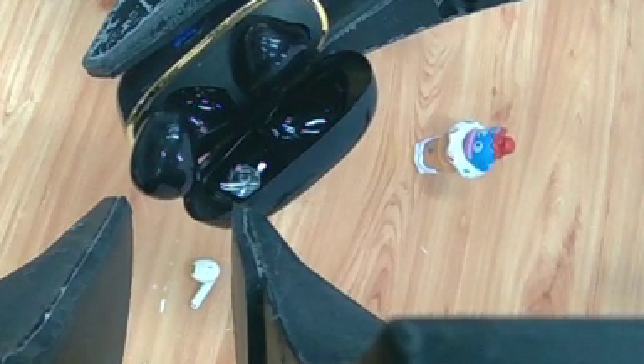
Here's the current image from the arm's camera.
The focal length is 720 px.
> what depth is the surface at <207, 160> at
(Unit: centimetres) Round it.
16
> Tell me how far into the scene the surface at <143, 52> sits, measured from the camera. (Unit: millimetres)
160
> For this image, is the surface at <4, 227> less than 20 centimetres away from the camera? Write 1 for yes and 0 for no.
0
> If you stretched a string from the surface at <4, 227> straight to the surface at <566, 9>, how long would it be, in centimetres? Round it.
54
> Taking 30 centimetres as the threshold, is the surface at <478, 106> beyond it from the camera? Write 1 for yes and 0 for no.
1
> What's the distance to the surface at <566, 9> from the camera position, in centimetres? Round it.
70
